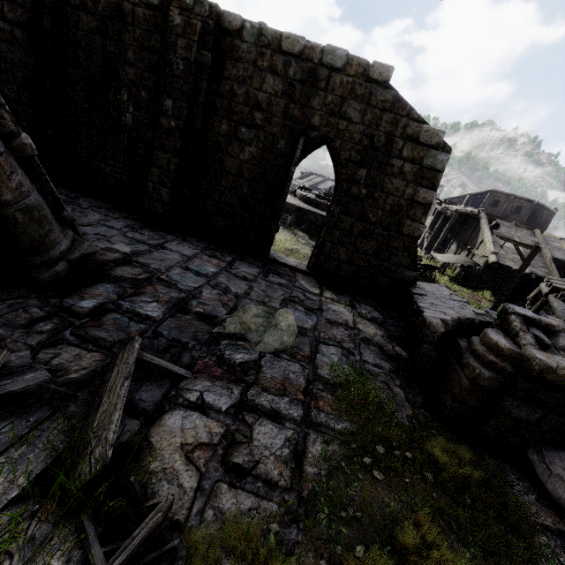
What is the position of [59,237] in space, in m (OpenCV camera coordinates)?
(-3.81, -0.78, 4.82)

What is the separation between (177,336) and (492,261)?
24.6 meters

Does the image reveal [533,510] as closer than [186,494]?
No

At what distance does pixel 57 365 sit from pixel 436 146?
9.29 m

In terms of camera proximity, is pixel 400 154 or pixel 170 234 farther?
pixel 170 234

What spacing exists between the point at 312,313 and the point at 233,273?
7.98 feet

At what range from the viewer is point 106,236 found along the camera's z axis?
7340mm

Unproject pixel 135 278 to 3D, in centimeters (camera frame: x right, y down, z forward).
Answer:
(-312, -8, 600)

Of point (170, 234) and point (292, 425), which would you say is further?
point (170, 234)

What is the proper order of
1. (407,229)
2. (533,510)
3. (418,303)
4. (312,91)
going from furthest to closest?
(407,229), (312,91), (418,303), (533,510)

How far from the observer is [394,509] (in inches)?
126

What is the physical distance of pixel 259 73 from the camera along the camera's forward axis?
7.71m

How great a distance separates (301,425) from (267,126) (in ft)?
25.4

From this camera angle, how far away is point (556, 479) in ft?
13.8

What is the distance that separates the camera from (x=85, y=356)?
156 inches

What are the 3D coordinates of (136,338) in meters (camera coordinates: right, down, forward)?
(-2.01, 0.77, 3.88)

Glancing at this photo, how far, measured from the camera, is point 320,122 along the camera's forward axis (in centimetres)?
784

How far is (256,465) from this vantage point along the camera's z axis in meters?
3.33

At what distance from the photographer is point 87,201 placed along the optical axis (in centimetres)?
916

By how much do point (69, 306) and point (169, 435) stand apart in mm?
2945

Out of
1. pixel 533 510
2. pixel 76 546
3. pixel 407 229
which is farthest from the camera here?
pixel 407 229

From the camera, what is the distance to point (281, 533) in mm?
2818

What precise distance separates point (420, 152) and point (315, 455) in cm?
777
